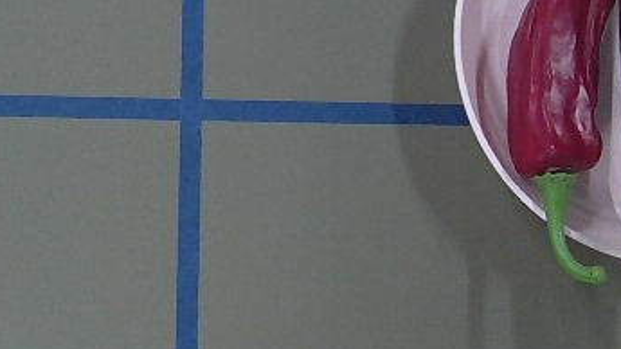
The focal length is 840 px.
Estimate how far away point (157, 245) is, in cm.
38.5
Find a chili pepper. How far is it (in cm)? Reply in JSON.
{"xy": [555, 49], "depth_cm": 35.8}
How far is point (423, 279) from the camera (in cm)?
39.0
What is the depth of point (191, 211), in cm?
38.6
